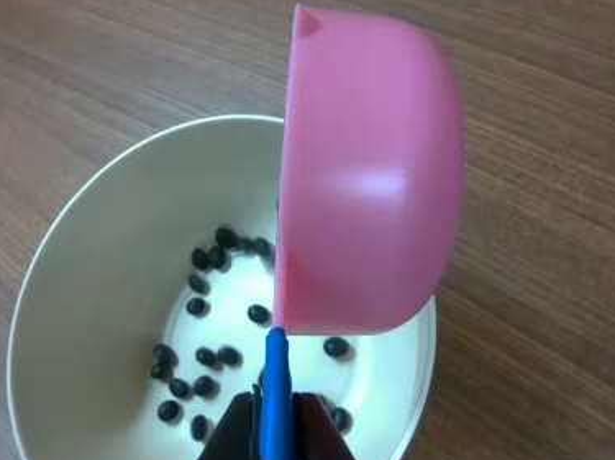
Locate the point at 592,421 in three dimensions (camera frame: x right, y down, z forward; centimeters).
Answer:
(12.3, 8.3, 23.6)

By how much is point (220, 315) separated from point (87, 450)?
8.3 cm

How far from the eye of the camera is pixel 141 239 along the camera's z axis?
9.89 inches

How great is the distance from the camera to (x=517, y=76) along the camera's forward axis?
11.87 inches

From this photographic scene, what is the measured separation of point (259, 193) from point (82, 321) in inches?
3.93

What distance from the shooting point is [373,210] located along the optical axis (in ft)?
0.333

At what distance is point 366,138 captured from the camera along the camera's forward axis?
101 millimetres

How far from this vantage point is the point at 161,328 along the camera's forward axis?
0.865 ft

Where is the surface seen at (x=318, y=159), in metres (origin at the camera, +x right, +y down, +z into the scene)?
(0.002, -0.013, 0.101)

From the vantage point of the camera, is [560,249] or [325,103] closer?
[325,103]

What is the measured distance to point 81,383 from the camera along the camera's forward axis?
8.95 inches

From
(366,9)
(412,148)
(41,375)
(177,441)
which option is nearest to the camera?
(412,148)

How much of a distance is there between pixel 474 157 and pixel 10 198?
322mm

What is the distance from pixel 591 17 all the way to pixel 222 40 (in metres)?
0.232

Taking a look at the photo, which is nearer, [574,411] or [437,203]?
[437,203]

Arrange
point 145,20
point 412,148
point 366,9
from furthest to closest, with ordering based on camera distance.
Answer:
point 145,20
point 366,9
point 412,148

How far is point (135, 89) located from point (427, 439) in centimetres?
30.2

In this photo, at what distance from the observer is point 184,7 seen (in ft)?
1.306

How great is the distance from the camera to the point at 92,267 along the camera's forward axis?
23.8 cm

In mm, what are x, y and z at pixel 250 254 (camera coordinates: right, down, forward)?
(-29, 12, 263)

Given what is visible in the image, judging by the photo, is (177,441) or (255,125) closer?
(255,125)

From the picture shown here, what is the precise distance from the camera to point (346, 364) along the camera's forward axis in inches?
10.17

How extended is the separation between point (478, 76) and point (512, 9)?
0.162 ft
